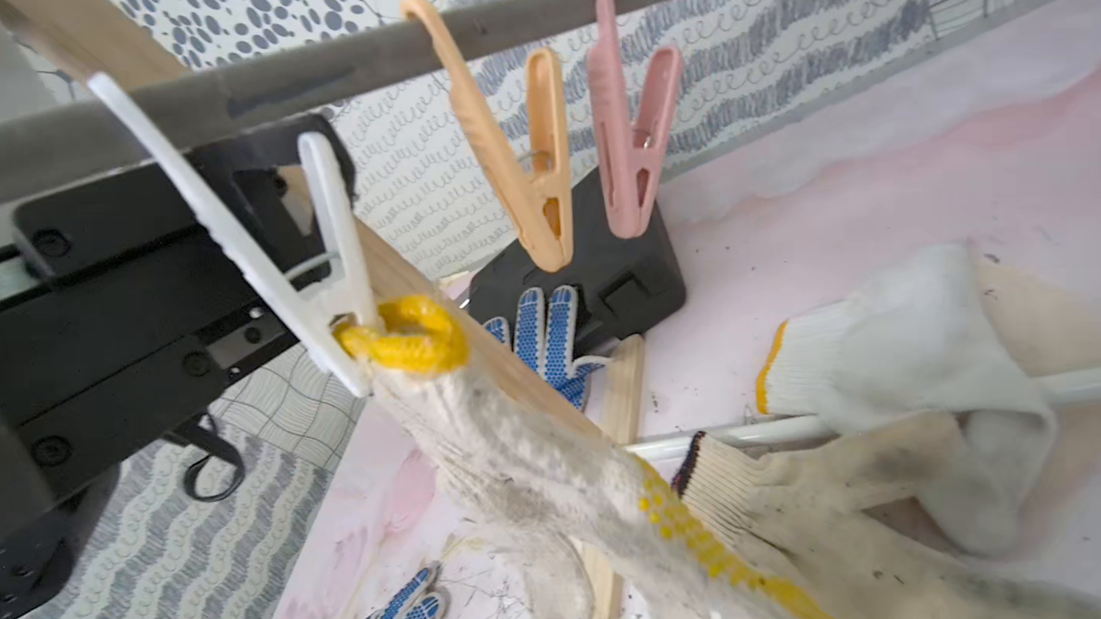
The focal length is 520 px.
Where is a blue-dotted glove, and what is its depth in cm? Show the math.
Location: (545, 352)
Edge pixels: (530, 288), (584, 404)
Span in pixels = sqrt((584 - 530)**2 + (404 - 288)**2) = 128 px
True span ~ 11.3 cm
Depth = focal length * true span / span in pixels = 520 * 11.3 / 128 = 45.9 cm
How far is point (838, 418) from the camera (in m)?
0.280
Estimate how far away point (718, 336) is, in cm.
40.5
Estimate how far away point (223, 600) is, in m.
0.726
